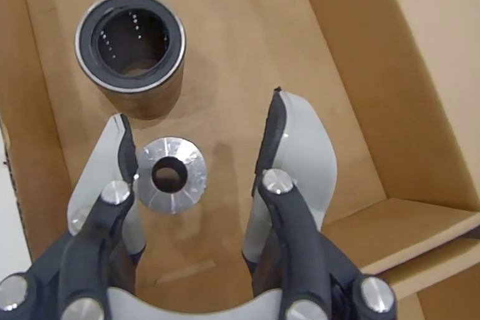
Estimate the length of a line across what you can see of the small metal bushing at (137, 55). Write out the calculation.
Physical size ≈ 4.9 cm
Opposite edges: (75, 49), (183, 60)
Size in the image = √((183 − 75)² + (60 − 49)²) = 109 px
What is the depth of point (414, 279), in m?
0.131
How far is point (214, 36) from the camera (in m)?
0.212
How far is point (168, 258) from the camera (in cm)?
18.5
